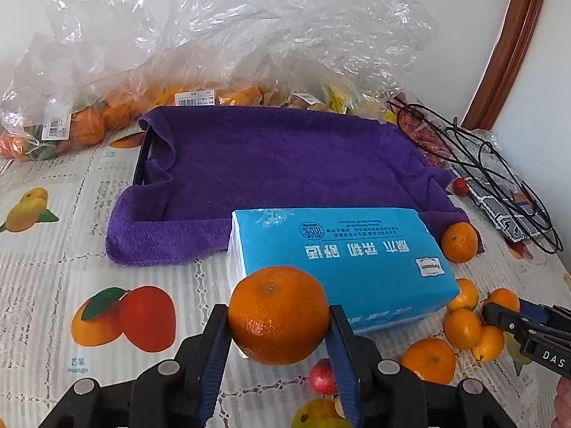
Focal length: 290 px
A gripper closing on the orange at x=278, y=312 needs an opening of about 1.4in.
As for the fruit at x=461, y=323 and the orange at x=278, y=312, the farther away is the fruit.
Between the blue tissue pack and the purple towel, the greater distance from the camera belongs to the purple towel.
